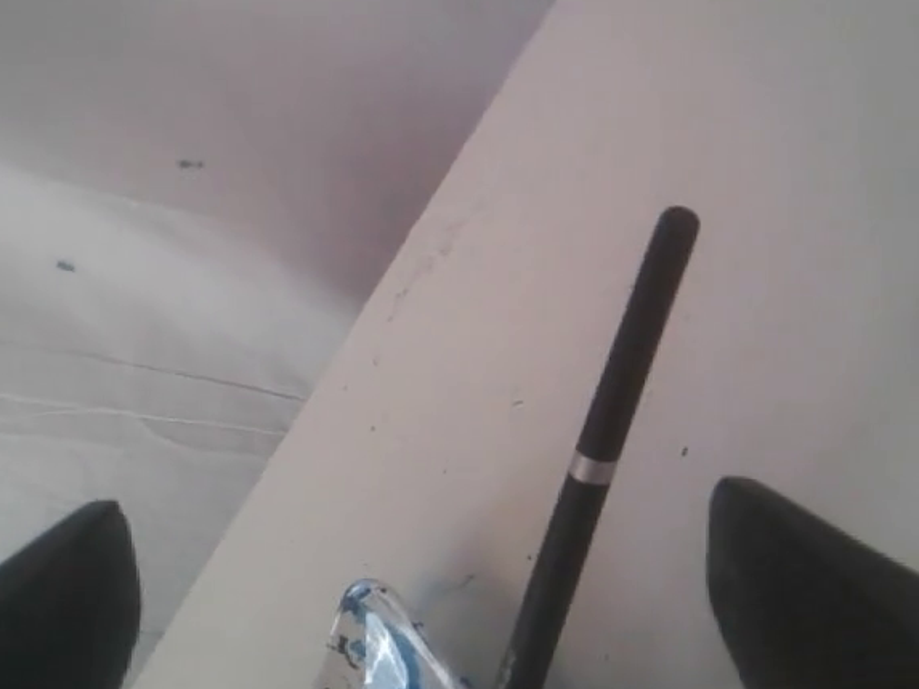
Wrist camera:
Along the approach vector, what's the offset from the TCP to the brush @ [613, 399], in cm?
4.9
Aligning with the brush @ [613, 399]. Lateral correction? Vertical correction, in cm?
4.3 right, 0.4 up
